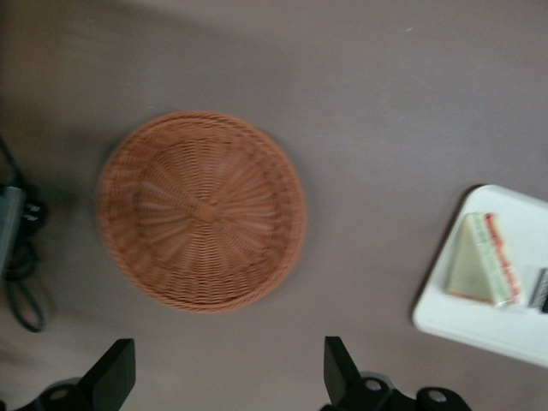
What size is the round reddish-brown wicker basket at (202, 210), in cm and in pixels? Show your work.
Physical size ~ 28.9 cm
Opposite edges: (98, 211), (305, 211)
Apparent size = 305 - 98 = 207 px
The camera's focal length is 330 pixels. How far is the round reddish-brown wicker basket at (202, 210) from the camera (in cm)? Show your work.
Depth = focal length * physical size / apparent size = 330 * 28.9 / 207 = 46.1 cm
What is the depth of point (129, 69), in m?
0.47
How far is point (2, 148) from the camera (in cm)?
47.7
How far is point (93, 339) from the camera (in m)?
0.56
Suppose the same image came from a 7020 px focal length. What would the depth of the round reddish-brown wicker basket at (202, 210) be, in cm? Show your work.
Depth = focal length * physical size / apparent size = 7020 * 28.9 / 207 = 980.1 cm
